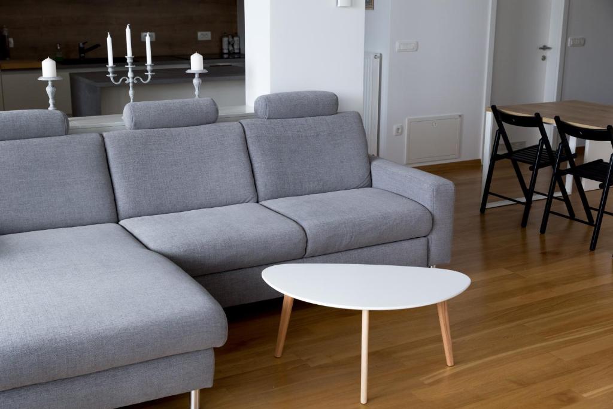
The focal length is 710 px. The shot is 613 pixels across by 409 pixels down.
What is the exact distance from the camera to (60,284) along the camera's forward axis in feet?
7.91

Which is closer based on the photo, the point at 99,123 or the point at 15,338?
the point at 15,338

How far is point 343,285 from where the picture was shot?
8.34 feet

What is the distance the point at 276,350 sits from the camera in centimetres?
282

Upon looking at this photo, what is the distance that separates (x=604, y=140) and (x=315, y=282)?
7.18 ft

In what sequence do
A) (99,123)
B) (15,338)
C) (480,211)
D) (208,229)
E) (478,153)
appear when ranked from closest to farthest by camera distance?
(15,338)
(208,229)
(99,123)
(480,211)
(478,153)

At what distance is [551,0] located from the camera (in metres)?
6.27

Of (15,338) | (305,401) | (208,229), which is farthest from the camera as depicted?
(208,229)

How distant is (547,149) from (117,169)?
268 centimetres

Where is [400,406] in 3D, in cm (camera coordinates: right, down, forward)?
(33, 70, 246)

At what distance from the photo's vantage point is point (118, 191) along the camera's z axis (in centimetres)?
330

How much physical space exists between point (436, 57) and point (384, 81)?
498mm

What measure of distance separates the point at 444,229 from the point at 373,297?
1.23 m

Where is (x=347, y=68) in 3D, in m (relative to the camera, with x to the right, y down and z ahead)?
(0.24, -0.79, 4.13)

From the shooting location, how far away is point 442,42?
18.9 feet

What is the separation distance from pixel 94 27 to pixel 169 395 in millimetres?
5482

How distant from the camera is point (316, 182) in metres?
3.74

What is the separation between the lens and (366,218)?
3.29 m

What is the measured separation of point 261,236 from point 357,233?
0.48 metres

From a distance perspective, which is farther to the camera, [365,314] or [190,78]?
[190,78]

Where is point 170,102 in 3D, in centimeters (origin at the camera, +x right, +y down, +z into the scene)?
(-68, -51, 354)

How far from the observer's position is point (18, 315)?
2.16 metres

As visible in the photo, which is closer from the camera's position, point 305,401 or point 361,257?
point 305,401
